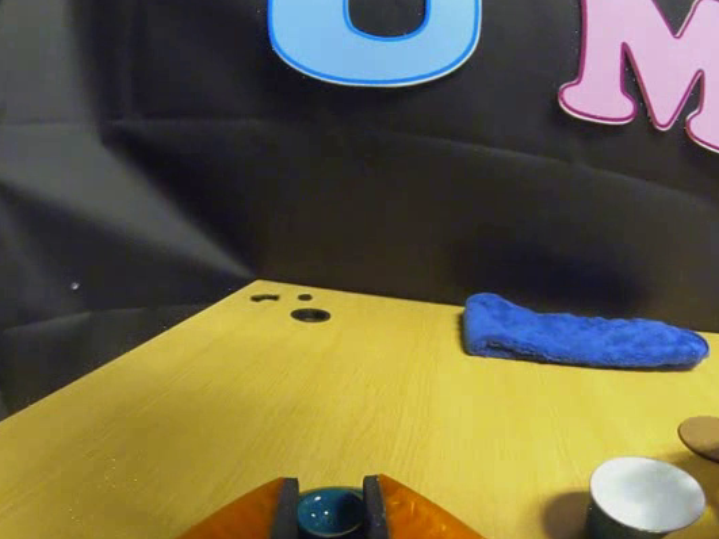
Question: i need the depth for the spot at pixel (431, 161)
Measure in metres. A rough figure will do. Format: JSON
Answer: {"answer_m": 0.56}

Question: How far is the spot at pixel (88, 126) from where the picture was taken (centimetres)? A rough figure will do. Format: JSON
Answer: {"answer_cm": 56}

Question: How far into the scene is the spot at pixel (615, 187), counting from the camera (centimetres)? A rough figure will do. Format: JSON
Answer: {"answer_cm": 52}

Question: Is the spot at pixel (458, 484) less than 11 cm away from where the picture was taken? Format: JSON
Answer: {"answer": false}

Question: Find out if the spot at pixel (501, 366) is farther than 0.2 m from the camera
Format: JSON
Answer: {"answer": true}

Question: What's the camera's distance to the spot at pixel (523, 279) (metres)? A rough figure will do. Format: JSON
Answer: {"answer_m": 0.61}

